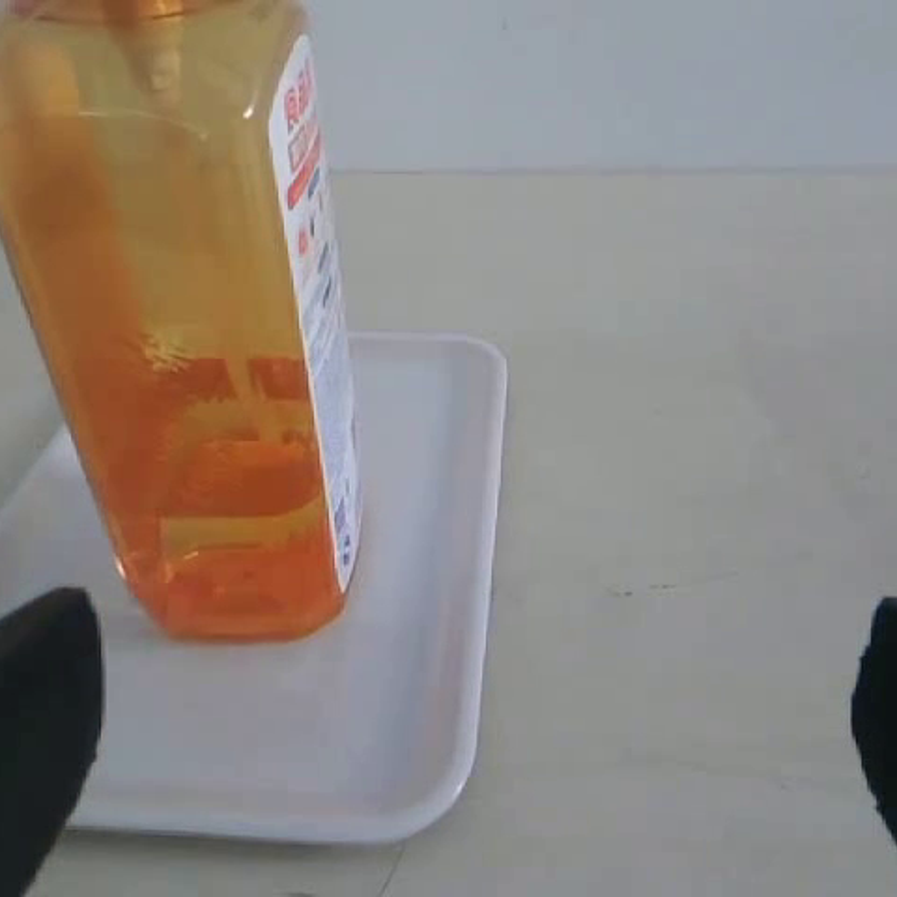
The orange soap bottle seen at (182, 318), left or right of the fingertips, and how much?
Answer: 82 millimetres left
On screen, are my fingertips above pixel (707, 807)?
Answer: yes
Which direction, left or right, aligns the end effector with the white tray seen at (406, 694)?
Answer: left
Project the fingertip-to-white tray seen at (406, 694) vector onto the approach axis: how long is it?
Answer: about 155 millimetres
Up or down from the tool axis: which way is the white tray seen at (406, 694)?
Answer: down
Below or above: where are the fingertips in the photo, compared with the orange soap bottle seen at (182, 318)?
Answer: below
